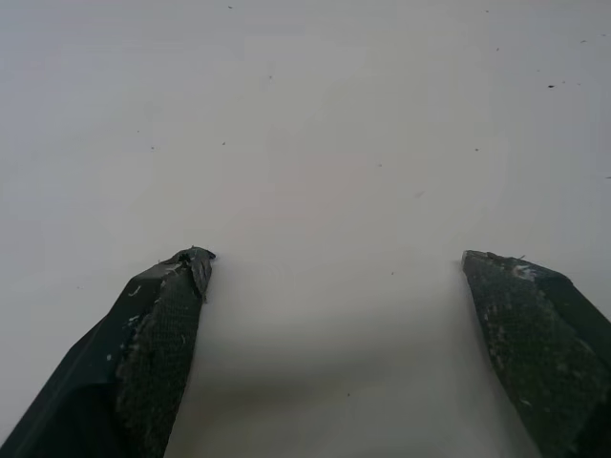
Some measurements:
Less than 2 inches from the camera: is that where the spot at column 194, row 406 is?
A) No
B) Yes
A
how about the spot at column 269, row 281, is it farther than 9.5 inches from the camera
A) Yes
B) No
B
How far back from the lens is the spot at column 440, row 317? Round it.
4 inches
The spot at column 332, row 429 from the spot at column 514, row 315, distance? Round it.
2 inches
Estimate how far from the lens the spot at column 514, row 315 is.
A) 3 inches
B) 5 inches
A
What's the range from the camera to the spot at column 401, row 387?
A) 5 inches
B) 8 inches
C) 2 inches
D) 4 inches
D
